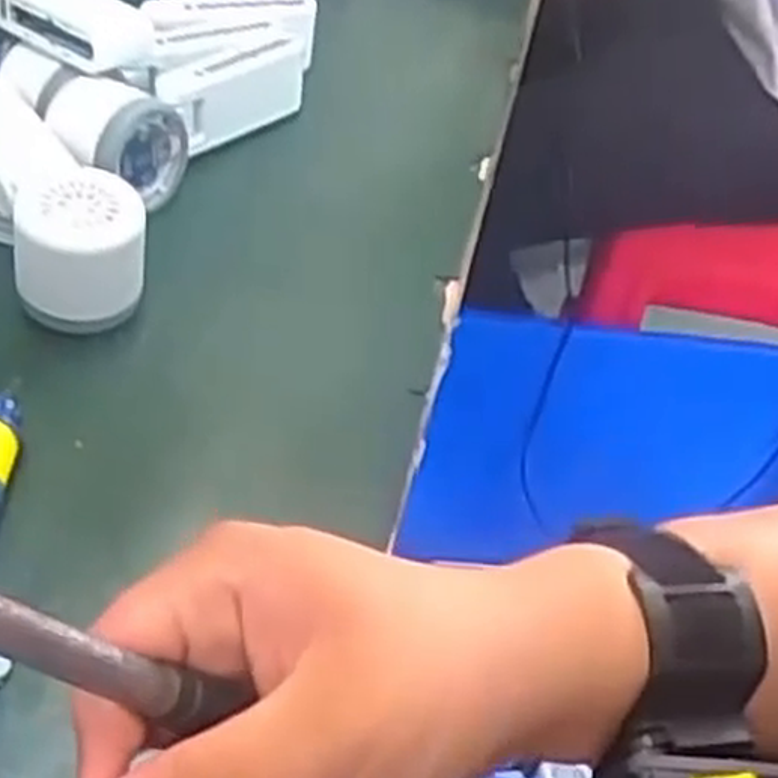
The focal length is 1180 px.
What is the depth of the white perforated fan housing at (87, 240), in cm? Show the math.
Endpoints: (78, 166), (78, 335)
Real span ≈ 7.7 cm
Span in the image = 335 − 166 = 169 px
Distance from the camera = focal length × real span ÷ span in the image = 1180 × 7.7 ÷ 169 = 53.8 cm
